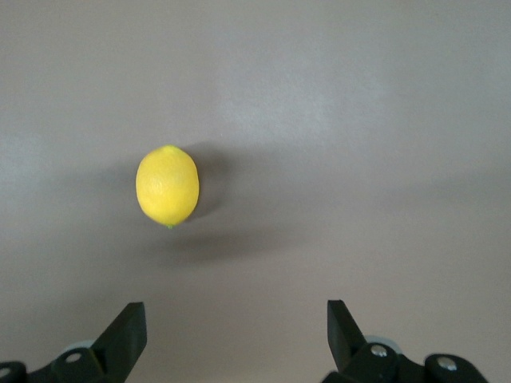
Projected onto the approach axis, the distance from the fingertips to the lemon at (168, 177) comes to 14.9 cm.
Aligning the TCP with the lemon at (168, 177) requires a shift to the left.
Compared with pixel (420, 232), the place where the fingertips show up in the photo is lower.
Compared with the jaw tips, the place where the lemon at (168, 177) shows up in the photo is higher.
